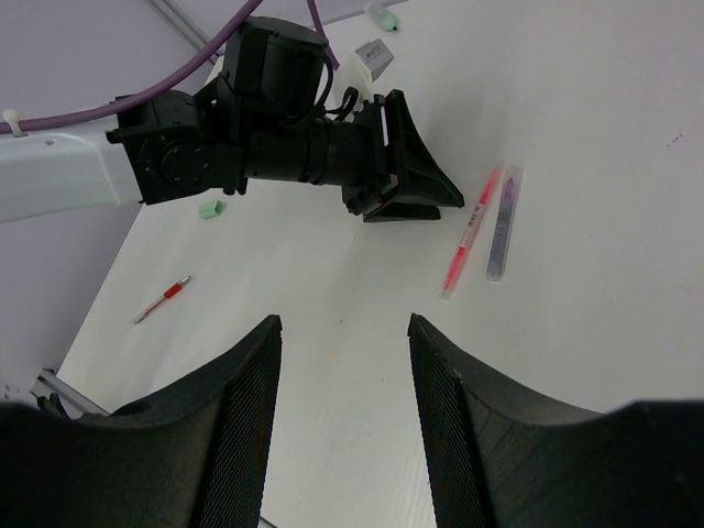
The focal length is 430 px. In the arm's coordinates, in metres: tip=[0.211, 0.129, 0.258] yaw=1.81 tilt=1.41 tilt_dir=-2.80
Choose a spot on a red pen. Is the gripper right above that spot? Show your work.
Red pen: at (470, 233)
Going straight down, the gripper lands at: (512, 424)
Gap right in the image ≈ -0.006 m
Gap up in the image ≈ 0.178 m
Image right, in the arm's axes = (cos(yaw), sin(yaw)) = (cos(1.81), sin(1.81)) = (-0.237, 0.972)
Image up, in the arm's axes = (-sin(yaw), cos(yaw)) = (-0.972, -0.237)
Move = gap right × image right + gap up × image up = -0.006 × (-0.237, 0.972) + 0.178 × (-0.972, -0.237) = (-0.172, -0.048) m
Goal = tip + move = (0.211, 0.129) + (-0.172, -0.048) = (0.039, 0.081) m
Distance to move = √((-0.172)² + (-0.048)²) = 0.179 m
Lined up (within 0.02 m)? 0.179 ≥ 0.02, so no
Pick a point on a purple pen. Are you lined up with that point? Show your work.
Purple pen: at (509, 193)
Going straight down, the gripper lands at: (512, 424)
Gap right in the image ≈ 0.039 m
Gap up in the image ≈ 0.209 m
Image right, in the arm's axes = (cos(yaw), sin(yaw)) = (cos(1.81), sin(1.81)) = (-0.237, 0.972)
Image up, in the arm's axes = (-sin(yaw), cos(yaw)) = (-0.972, -0.237)
Move = gap right × image right + gap up × image up = 0.039 × (-0.237, 0.972) + 0.209 × (-0.972, -0.237) = (-0.212, -0.012) m
Goal = tip + move = (0.211, 0.129) + (-0.212, -0.012) = (-0.001, 0.117) m
Distance to move = √((-0.212)² + (-0.012)²) = 0.212 m
Lined up (within 0.02 m)? 0.212 ≥ 0.02, so no
